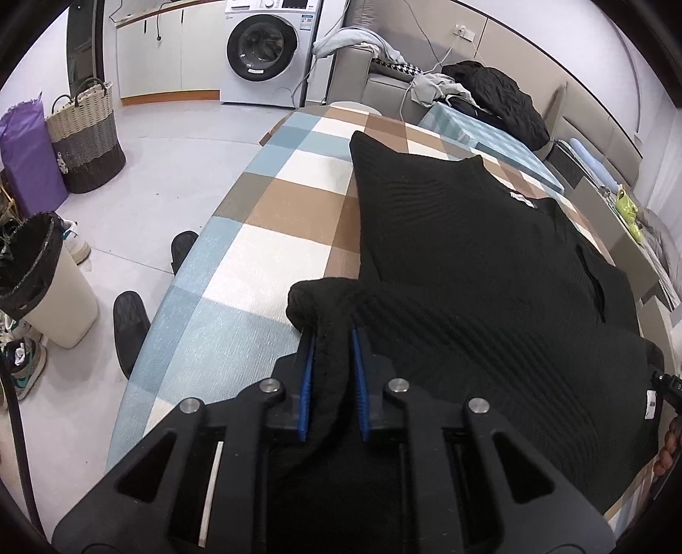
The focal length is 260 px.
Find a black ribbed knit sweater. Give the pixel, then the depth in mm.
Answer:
(482, 264), 208 mm

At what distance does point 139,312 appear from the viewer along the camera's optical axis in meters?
0.619

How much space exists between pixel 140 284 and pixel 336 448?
2.923 feet

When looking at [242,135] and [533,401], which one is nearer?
[533,401]

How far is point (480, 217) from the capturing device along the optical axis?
0.256 meters

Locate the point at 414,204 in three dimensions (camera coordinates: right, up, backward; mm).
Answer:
(80, 63, -240)

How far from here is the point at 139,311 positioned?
623 millimetres

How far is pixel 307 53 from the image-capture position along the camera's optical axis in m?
1.384

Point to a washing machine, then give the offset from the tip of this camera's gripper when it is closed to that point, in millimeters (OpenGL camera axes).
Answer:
(267, 47), offset (-482, 1688, -1260)

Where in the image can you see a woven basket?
(85, 137)

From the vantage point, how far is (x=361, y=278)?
0.178 metres

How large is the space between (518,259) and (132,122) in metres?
2.638

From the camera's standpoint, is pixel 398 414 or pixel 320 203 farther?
pixel 320 203

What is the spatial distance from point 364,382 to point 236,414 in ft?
0.144

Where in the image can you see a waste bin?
(47, 281)

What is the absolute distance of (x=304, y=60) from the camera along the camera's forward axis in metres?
1.432

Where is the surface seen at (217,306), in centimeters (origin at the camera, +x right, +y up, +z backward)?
(-7.4, -2.4, -15.8)

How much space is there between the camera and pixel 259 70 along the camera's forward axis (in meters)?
1.474

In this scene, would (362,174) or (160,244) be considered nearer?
(362,174)

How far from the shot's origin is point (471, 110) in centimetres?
119.2

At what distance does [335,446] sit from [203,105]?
8.092 feet

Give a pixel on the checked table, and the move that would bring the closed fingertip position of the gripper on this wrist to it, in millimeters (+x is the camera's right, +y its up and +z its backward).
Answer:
[256, 239], offset (-58, 58, -67)
